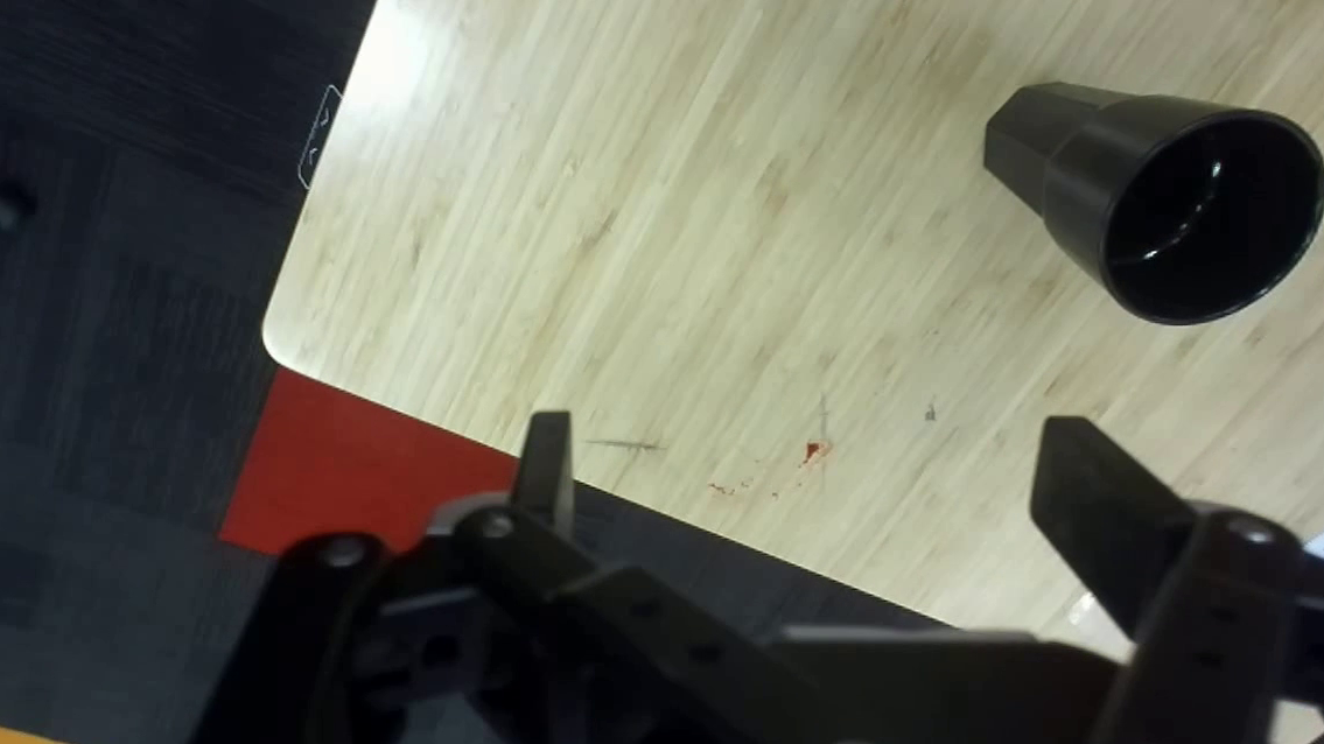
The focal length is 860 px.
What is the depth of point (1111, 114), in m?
0.321
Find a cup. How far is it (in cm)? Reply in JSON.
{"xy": [1106, 179], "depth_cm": 29.8}
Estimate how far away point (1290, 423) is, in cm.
50.0
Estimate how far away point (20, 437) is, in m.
1.436
